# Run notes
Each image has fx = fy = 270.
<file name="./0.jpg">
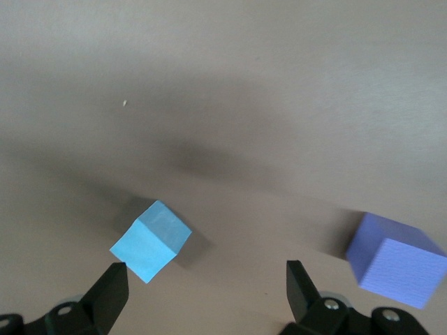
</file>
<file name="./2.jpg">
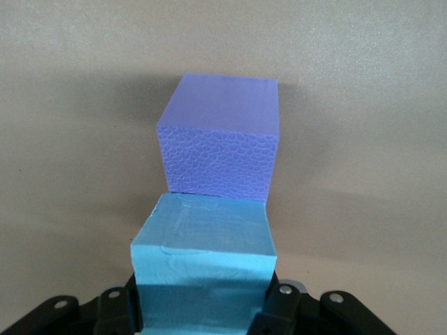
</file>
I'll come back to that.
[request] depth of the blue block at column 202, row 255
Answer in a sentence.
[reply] From where the picture was taken, the blue block at column 202, row 255 is about 10.9 centimeters away.
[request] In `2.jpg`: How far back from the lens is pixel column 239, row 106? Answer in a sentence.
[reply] The distance between the lens and pixel column 239, row 106 is 14.7 centimeters.
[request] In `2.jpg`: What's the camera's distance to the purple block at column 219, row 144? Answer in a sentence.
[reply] The purple block at column 219, row 144 has a depth from the camera of 12.7 centimeters.
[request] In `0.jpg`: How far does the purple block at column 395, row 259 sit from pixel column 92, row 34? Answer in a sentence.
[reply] Between pixel column 92, row 34 and the purple block at column 395, row 259, the distance is 40.2 centimeters.
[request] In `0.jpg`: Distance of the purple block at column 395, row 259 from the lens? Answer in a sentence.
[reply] The camera is separated from the purple block at column 395, row 259 by 25.2 centimeters.
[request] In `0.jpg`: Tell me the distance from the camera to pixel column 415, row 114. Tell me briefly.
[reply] The scene depth at pixel column 415, row 114 is 27.1 centimeters.
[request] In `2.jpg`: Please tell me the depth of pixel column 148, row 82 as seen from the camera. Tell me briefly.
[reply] The scene depth at pixel column 148, row 82 is 20.3 centimeters.
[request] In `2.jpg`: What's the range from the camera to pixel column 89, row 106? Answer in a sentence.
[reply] Looking through the camera, pixel column 89, row 106 is about 21.5 centimeters away.
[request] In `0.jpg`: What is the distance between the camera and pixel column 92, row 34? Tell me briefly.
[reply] The scene depth at pixel column 92, row 34 is 31.2 centimeters.
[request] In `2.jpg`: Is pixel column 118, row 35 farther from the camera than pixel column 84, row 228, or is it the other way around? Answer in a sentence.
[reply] Ranking pixel column 118, row 35 and pixel column 84, row 228 by depth, the farther comes out as pixel column 84, row 228.
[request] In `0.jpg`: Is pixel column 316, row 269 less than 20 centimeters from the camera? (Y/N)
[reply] N.
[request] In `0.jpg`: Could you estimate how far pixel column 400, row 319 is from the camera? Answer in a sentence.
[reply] Pixel column 400, row 319 lies at roughly 9.2 centimeters from the camera.
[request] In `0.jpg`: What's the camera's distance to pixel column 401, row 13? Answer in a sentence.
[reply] Seen from the camera, pixel column 401, row 13 lies at a depth of 25.1 centimeters.
